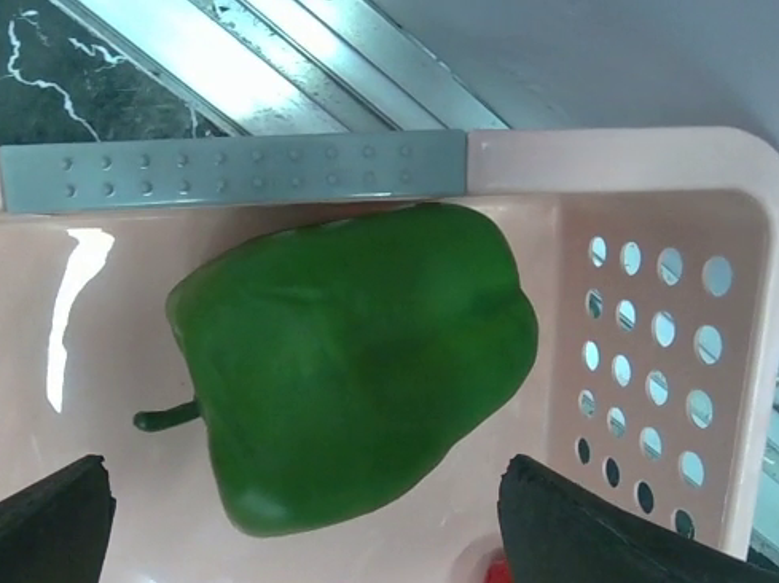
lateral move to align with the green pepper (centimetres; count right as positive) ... 1.1
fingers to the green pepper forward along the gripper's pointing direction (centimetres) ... 2.3
